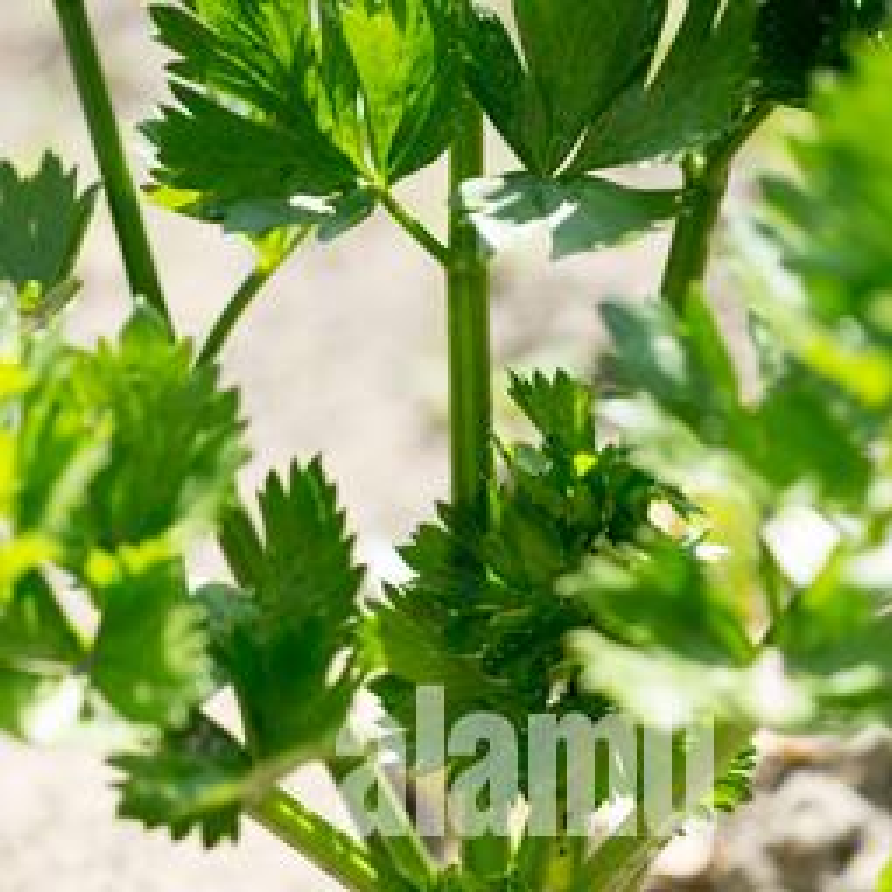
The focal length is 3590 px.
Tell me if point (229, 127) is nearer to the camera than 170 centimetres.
yes
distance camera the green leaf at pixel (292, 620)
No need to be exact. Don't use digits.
eighty-two centimetres
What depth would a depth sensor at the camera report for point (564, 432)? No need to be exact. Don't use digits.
eighty-six centimetres
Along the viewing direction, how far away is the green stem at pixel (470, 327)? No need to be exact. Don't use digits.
eighty-nine centimetres
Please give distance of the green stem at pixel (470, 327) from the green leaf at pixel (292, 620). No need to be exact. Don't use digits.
eleven centimetres
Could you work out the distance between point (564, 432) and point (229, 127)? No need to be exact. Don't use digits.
eleven centimetres
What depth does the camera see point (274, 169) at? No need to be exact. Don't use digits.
eighty-five centimetres
